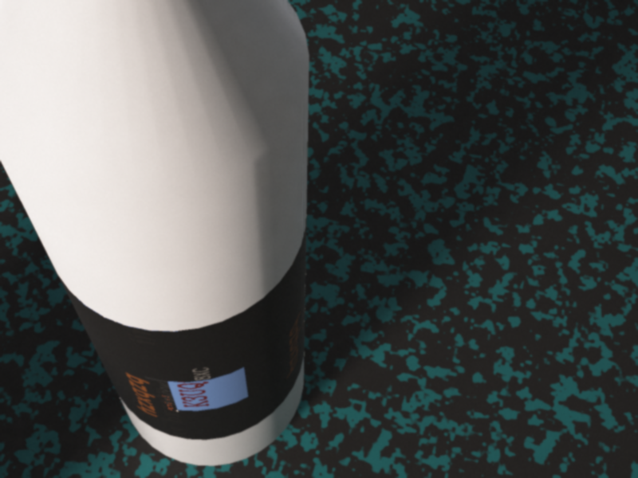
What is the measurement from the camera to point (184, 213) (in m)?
0.23

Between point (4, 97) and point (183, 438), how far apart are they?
0.683 feet

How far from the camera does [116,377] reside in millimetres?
353

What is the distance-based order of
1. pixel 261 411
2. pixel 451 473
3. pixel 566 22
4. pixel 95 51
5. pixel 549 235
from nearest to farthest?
1. pixel 95 51
2. pixel 261 411
3. pixel 451 473
4. pixel 549 235
5. pixel 566 22

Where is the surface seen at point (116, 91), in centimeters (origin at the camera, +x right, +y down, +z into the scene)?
(-4.6, -3.3, 20.4)

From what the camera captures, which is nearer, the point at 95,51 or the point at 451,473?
the point at 95,51

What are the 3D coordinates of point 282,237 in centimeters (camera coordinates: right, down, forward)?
(-1.1, -0.1, 27.5)

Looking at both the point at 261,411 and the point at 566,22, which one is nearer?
the point at 261,411

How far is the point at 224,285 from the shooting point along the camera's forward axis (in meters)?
0.27

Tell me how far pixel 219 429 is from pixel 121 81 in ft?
0.69

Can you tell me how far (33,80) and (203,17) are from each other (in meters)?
0.04

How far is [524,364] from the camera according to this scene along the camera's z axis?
44.9 cm

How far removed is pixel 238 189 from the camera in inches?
9.09

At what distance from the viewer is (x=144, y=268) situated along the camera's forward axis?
250 millimetres

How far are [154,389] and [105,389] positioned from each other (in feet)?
0.36

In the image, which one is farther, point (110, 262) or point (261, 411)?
point (261, 411)

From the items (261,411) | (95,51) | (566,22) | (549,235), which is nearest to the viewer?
(95,51)

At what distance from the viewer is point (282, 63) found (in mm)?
228

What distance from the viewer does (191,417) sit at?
1.185ft

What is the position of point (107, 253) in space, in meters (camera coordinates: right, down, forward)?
(-0.057, 0.004, 0.245)

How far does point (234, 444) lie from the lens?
40.0cm

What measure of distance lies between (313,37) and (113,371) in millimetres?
278

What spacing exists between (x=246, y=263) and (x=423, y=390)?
0.20m
